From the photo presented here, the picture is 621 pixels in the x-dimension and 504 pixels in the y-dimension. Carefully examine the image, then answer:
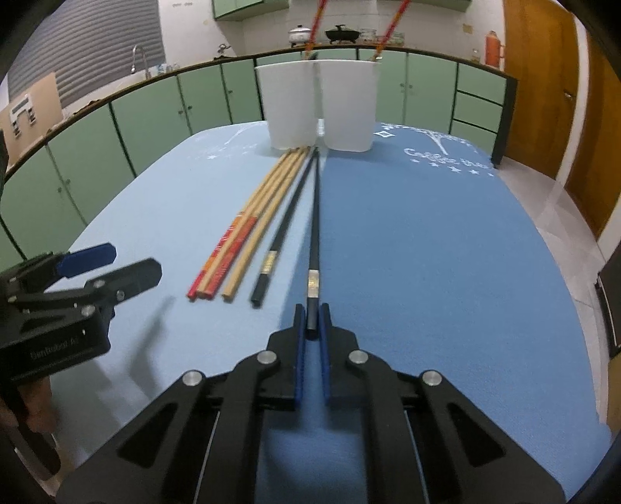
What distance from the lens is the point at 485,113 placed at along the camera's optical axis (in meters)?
1.126

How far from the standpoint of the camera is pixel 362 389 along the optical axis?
0.068m

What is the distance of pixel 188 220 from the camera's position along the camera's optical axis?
20.7cm

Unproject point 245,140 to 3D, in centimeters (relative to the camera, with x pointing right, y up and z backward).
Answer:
(-10.9, 18.7, -35.1)

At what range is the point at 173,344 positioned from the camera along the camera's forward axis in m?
0.120

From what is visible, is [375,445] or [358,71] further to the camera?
[358,71]

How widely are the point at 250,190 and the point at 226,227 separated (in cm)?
5.9

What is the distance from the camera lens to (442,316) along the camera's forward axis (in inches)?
4.84

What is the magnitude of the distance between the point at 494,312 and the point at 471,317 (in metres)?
0.021

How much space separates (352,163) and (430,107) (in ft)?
5.420

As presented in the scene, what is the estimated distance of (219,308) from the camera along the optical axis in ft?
0.453

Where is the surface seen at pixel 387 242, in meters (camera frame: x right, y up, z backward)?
(0.056, 0.009, -0.169)

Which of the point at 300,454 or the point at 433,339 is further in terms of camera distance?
the point at 433,339

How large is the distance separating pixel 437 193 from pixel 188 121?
1675 millimetres

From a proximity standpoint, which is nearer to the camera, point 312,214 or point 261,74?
point 312,214

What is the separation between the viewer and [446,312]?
0.409 ft

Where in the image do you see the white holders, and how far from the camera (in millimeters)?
(292, 107), 258 millimeters

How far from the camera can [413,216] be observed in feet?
0.618
